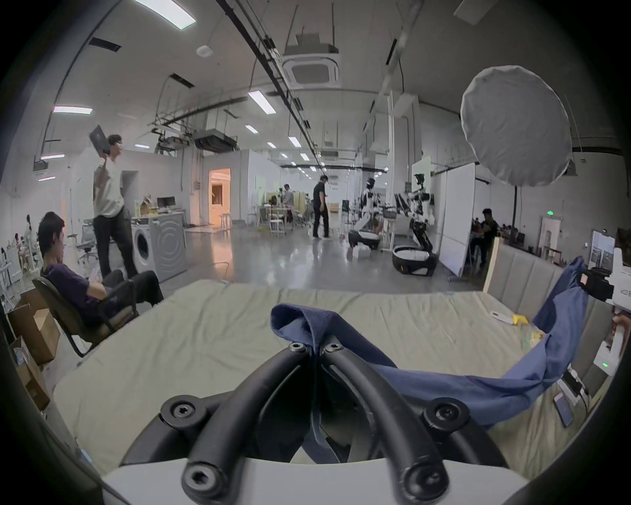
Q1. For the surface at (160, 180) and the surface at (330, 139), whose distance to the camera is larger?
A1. the surface at (330, 139)

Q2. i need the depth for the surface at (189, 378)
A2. approx. 1.3 feet

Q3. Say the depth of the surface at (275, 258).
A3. approx. 10.9 feet

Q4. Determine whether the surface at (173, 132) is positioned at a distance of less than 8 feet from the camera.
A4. no

